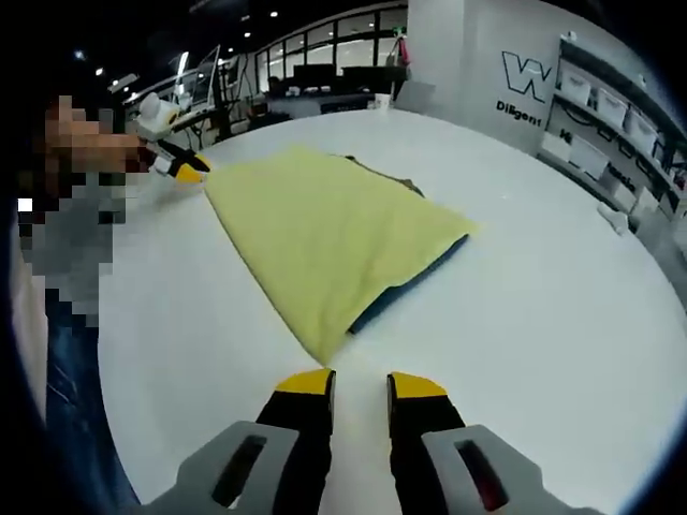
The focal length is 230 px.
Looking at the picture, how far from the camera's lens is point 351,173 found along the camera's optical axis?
30.8 centimetres

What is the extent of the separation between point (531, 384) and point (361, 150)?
1.421 ft

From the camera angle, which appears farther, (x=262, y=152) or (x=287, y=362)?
(x=262, y=152)

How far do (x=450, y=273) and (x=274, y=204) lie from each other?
0.21 m

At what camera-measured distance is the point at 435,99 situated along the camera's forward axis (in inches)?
72.73

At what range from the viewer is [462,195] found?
11.15 inches

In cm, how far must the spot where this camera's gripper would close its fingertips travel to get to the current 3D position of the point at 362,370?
1.1

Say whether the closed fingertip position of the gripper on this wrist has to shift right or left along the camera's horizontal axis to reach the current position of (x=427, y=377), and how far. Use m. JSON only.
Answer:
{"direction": "right", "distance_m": 0.033}

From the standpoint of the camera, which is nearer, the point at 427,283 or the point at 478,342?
the point at 478,342

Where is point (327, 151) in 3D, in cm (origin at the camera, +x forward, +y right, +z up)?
(38.9, -5.4, 22.2)

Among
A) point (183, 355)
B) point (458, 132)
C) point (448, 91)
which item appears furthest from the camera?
point (448, 91)

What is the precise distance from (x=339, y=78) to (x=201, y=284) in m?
3.23

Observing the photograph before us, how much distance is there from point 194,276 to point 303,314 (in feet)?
0.40

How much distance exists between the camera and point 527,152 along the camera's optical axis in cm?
163.3

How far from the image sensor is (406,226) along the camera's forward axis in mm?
212

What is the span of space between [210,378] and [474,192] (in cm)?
38.0

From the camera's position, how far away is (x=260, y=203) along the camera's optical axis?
0.836 feet

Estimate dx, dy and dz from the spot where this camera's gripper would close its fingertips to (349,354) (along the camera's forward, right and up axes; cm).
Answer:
(0.9, -1.6, 0.1)

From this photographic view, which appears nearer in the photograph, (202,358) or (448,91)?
(202,358)

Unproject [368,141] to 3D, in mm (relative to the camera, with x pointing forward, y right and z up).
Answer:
(443, 27, 281)

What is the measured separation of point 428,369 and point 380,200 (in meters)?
0.19

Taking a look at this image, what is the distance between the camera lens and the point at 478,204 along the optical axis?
271 mm

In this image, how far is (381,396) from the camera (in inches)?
4.64

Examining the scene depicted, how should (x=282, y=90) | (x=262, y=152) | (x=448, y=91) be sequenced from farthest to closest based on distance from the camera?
(x=282, y=90) → (x=448, y=91) → (x=262, y=152)

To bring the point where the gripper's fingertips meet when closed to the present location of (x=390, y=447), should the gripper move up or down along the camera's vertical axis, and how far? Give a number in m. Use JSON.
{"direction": "down", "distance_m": 0.044}

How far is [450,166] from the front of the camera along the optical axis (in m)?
0.36

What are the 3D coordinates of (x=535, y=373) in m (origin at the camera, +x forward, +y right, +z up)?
(0.117, 0.134, -0.079)
